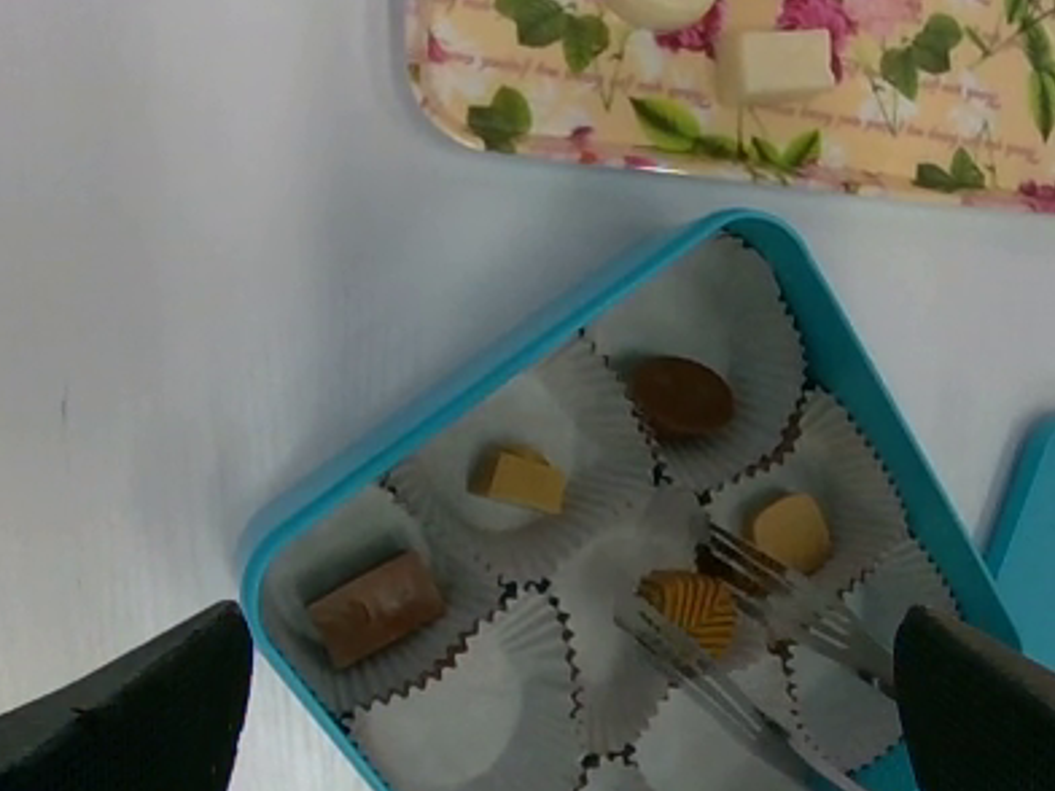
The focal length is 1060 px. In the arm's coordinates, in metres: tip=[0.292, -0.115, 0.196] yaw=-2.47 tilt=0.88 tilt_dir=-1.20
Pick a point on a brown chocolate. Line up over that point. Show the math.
Brown chocolate: pixel (372, 612)
Spot straight below the gripper: (377, 539)
Error right in the picture ~ -0.003 m
Error up in the picture ~ -0.020 m
Picture right, in the arm's axes = (cos(yaw), sin(yaw)) = (cos(-2.47), sin(-2.47)) = (-0.783, -0.622)
Picture up, in the arm's axes = (-sin(yaw), cos(yaw)) = (0.622, -0.783)
Move = error right * picture right + error up * picture up = -0.003 * (-0.783, -0.622) + (-0.020) * (0.622, -0.783) = (-0.010, 0.018) m
Target = tip + move = (0.292, -0.115) + (-0.010, 0.018) = (0.282, -0.097) m
Distance to move = sqrt((-0.010)**2 + 0.018**2) = 0.021 m
Lined up already (within 0.02 m)? 0.021 >= 0.02, so no
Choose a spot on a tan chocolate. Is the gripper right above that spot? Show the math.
Tan chocolate: pixel (518, 477)
Spot straight below the gripper: (377, 539)
Error right in the picture ~ 0.039 m
Error up in the picture ~ 0.018 m
Picture right, in the arm's axes = (cos(yaw), sin(yaw)) = (cos(-2.47), sin(-2.47)) = (-0.783, -0.622)
Picture up, in the arm's axes = (-sin(yaw), cos(yaw)) = (0.622, -0.783)
Move = error right * picture right + error up * picture up = 0.039 * (-0.783, -0.622) + 0.018 * (0.622, -0.783) = (-0.019, -0.038) m
Target = tip + move = (0.292, -0.115) + (-0.019, -0.038) = (0.273, -0.153) m
Distance to move = sqrt((-0.019)**2 + (-0.038)**2) = 0.042 m
Lined up (within 0.02 m)? 0.042 >= 0.02, so no
